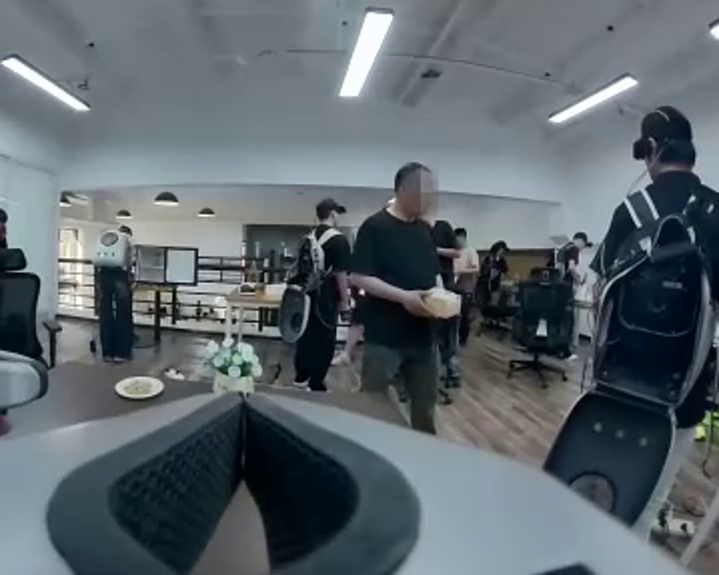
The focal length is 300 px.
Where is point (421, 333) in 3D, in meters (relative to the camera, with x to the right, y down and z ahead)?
(0.319, 0.234, 1.623)

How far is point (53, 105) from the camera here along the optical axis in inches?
89.60

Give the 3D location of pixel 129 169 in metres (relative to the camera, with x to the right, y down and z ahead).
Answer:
(-3.098, -1.640, 3.140)

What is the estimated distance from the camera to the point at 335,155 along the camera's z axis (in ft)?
12.674

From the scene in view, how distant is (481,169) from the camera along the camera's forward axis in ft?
14.254

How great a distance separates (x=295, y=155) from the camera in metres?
3.726

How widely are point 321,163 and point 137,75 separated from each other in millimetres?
2837

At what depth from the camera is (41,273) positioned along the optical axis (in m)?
2.672

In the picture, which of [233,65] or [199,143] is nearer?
[233,65]

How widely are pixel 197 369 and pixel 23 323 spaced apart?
1.730m

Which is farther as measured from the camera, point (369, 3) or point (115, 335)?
point (115, 335)

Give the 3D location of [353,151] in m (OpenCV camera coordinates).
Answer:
(-0.009, -1.818, 3.916)

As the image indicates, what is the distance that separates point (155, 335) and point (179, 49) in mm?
3596

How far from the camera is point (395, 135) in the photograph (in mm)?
4026

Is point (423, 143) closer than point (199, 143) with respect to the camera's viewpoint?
No

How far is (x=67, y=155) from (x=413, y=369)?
5.271 meters

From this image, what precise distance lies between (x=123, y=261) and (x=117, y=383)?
7.523 feet

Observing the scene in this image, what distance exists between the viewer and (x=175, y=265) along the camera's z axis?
2.957 metres

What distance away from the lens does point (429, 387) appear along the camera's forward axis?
5.559ft

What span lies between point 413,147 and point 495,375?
3017mm

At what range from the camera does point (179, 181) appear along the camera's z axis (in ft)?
11.039
